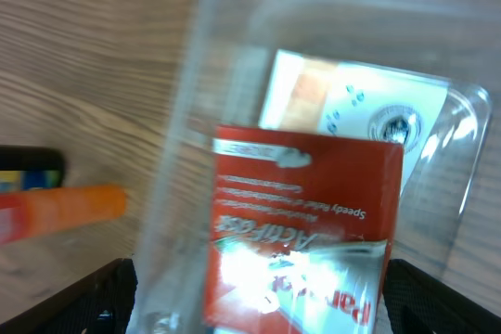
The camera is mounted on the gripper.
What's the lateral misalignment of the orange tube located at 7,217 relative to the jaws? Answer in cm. 13.0 cm to the left, roughly.
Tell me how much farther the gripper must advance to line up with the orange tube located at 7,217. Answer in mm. Roughly 58 mm ahead of the tips.
